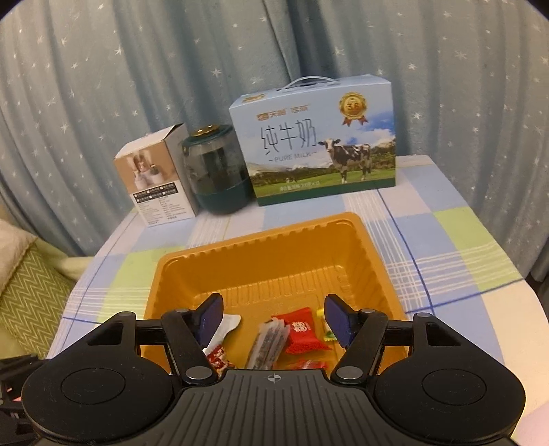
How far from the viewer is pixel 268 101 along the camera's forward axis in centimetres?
37.1

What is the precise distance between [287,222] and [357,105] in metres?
0.23

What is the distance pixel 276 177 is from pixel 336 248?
0.20 metres

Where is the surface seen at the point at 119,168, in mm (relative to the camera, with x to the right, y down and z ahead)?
(-320, -143, 451)

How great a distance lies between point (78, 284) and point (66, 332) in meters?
0.13

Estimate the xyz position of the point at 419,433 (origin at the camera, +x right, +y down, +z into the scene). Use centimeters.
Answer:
(2.9, 3.9, 3.3)

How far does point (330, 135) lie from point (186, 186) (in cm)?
29.6

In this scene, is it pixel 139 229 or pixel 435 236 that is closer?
pixel 435 236

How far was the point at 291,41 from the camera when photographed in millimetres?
424

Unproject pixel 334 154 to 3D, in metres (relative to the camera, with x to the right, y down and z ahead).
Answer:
(0.104, -0.143, 0.421)

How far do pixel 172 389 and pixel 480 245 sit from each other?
1.345 feet

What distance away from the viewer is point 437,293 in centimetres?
26.6

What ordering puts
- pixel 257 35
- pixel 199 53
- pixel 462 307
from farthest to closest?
pixel 199 53, pixel 257 35, pixel 462 307

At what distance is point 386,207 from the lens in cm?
41.2

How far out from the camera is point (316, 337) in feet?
0.82

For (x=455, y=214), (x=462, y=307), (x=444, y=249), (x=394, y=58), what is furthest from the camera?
(x=394, y=58)

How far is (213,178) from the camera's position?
44.3cm

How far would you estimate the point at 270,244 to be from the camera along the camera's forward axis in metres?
0.32

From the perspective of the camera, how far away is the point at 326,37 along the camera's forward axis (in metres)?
0.42

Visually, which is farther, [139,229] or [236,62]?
[139,229]

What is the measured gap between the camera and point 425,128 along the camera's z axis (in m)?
0.53

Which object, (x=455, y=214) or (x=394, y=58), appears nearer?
(x=455, y=214)

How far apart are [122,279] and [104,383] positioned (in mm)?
455
